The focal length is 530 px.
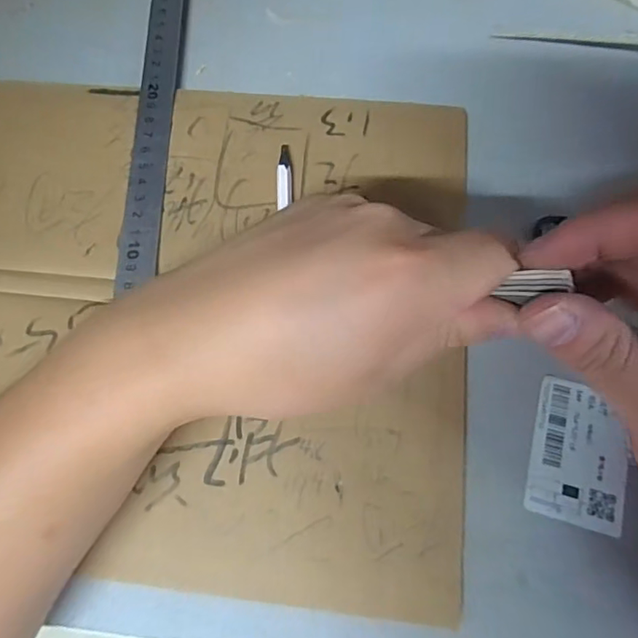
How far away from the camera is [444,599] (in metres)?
0.227

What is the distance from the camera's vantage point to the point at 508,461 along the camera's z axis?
24.4cm

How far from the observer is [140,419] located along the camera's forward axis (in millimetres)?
168

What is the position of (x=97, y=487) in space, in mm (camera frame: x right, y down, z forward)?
(-71, 53, 174)

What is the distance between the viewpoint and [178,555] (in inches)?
9.19

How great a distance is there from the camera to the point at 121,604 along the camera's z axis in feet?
0.764

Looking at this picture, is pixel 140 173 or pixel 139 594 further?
pixel 140 173

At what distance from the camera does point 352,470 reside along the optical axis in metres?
0.238

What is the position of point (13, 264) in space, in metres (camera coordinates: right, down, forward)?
(-0.159, -0.029, 0.271)

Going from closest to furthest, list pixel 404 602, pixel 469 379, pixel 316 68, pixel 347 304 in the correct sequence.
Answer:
pixel 347 304 → pixel 404 602 → pixel 469 379 → pixel 316 68

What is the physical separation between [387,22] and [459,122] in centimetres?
8.8

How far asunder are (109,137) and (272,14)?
0.131m

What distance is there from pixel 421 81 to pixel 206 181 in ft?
0.460

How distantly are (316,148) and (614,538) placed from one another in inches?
8.98

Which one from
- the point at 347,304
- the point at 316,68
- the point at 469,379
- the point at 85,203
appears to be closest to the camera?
the point at 347,304

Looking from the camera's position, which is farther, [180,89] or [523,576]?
[180,89]

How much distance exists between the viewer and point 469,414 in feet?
0.816

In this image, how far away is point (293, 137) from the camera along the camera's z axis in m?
0.285

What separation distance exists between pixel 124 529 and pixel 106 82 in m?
0.245

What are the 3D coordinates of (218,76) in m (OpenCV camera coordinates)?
(-0.061, -0.147, 0.306)

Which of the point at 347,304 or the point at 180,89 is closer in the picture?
the point at 347,304

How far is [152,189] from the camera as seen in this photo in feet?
0.918

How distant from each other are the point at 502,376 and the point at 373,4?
0.242m
